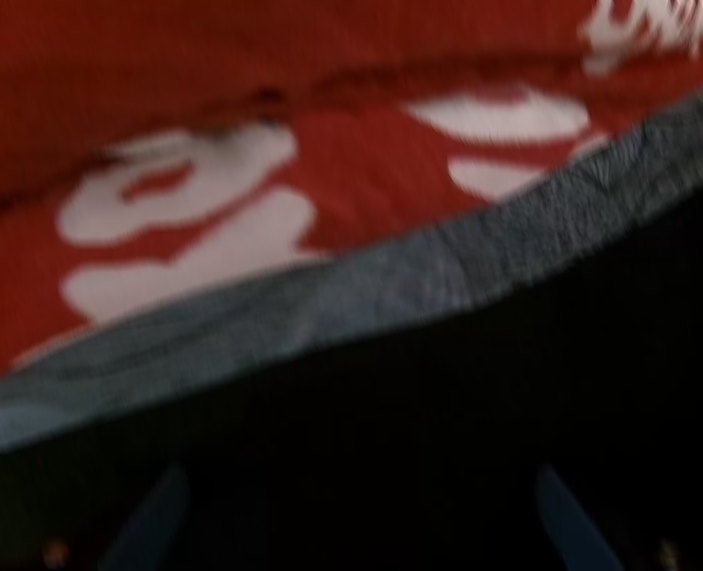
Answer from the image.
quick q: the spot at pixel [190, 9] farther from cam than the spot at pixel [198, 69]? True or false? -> False.
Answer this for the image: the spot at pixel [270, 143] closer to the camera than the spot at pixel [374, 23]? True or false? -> False.
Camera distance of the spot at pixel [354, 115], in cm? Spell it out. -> Twenty-one centimetres.
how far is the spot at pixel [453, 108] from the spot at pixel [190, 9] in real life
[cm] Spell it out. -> Fourteen centimetres.
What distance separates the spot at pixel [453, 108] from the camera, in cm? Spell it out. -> Twenty-one centimetres.
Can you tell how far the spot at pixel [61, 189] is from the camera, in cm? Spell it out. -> Twenty centimetres.
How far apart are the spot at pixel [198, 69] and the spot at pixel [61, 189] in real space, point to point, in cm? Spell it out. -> Twelve centimetres.
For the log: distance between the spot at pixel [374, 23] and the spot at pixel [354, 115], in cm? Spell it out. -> Five centimetres.
